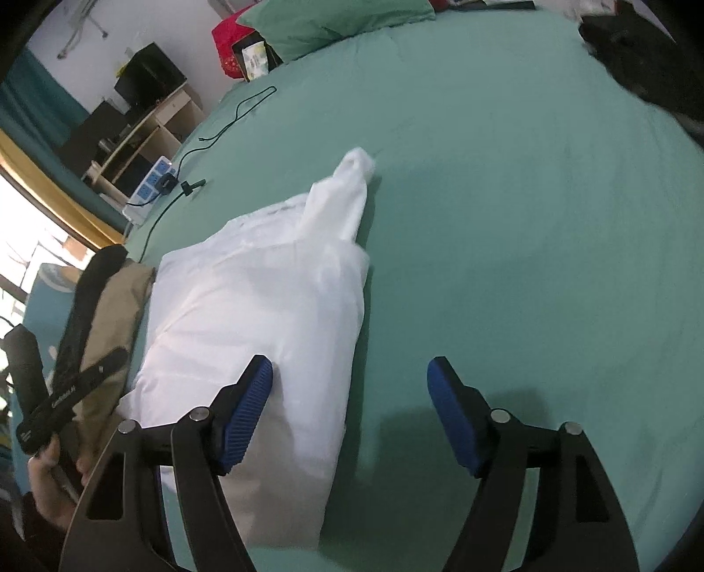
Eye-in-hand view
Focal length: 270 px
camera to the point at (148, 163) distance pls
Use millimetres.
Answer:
1361 millimeters
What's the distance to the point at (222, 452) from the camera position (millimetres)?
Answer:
62 millimeters
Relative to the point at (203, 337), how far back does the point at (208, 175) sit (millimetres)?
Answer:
274 millimeters
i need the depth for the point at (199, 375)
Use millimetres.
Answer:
132 millimeters
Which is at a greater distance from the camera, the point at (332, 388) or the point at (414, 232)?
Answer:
the point at (414, 232)
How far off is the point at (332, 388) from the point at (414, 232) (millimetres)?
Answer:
113 millimeters
